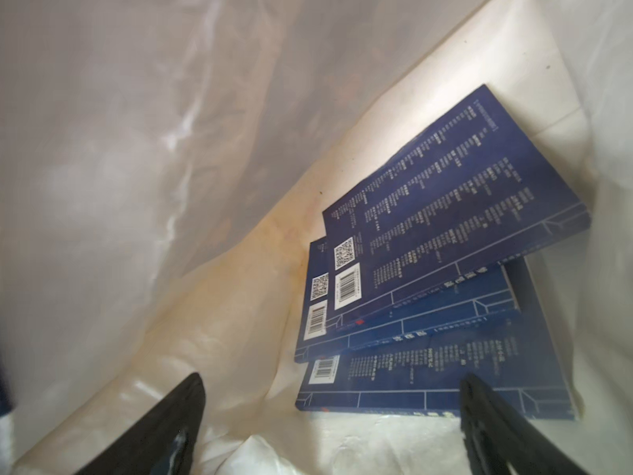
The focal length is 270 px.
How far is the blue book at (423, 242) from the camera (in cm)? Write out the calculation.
Actual span: about 19.0 cm
Opposite edges: (328, 318), (539, 152)
Apparent span = sqrt((539 - 328)^2 + (318 - 152)^2) = 268 px
Depth = focal length * actual span / apparent span = 270 * 19.0 / 268 = 19.1 cm
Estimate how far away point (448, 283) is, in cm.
17.2
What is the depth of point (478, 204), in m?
0.176
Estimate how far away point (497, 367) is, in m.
0.142
